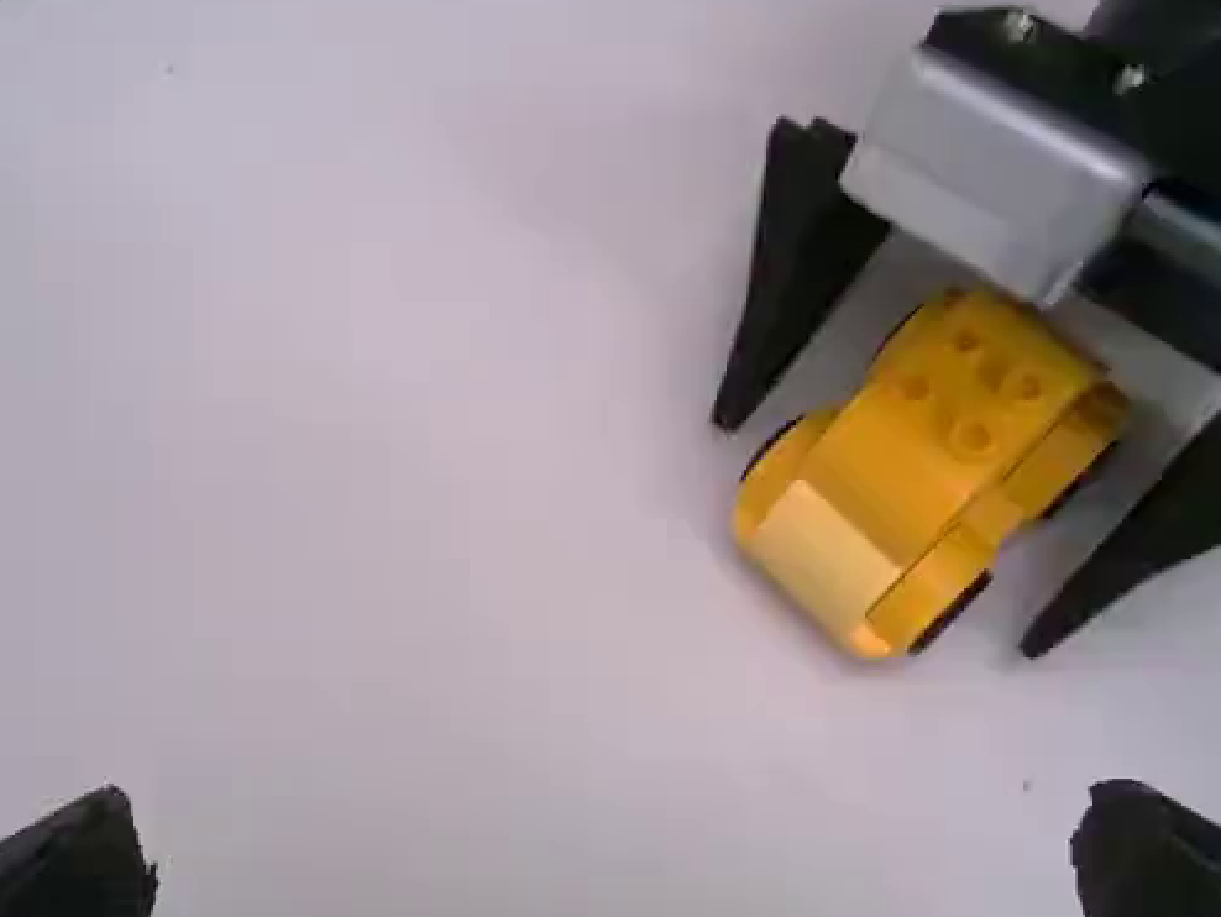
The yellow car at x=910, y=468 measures five centimetres across.
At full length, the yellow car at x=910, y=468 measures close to eight centimetres.
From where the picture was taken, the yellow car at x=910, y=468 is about twenty-one centimetres away.
